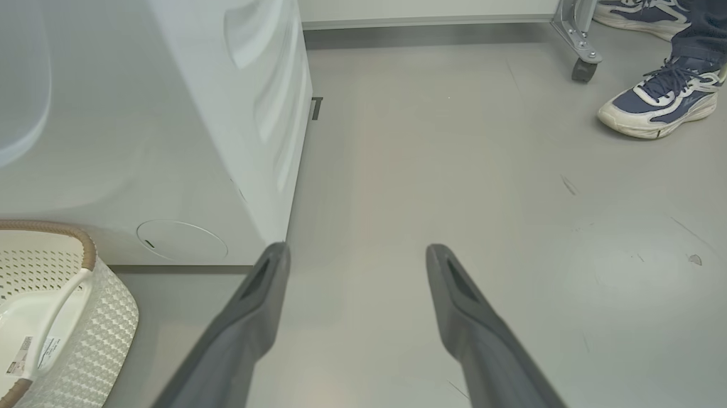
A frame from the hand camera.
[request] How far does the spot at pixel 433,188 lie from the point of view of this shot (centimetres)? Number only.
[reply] 60.2
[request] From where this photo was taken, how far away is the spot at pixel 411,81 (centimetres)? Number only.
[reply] 81.3
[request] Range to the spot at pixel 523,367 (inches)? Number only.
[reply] 2.7
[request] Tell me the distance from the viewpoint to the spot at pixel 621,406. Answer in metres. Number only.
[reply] 0.382
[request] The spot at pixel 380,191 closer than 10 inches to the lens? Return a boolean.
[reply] false
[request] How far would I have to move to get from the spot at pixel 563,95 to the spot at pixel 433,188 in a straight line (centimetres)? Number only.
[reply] 40.7
